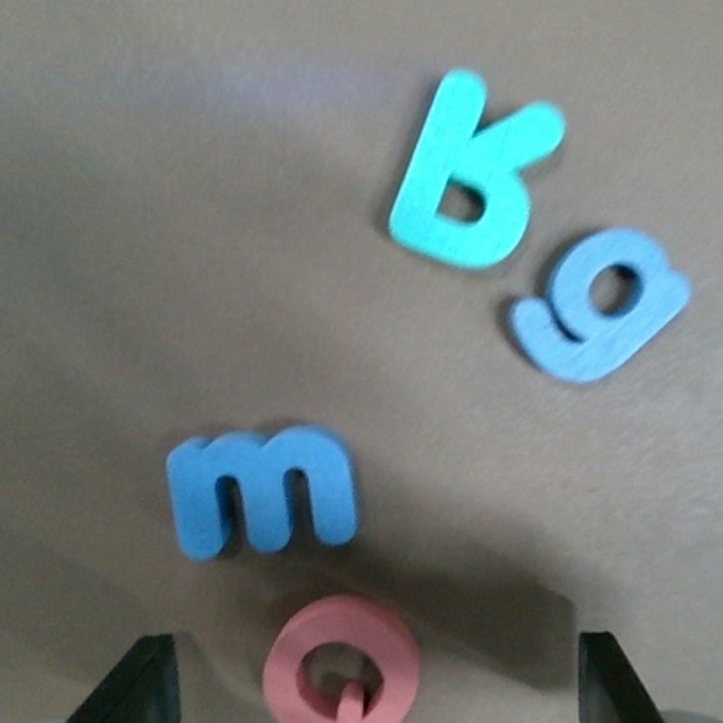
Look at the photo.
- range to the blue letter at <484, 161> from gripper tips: 11.2 centimetres
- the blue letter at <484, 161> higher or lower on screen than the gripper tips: higher
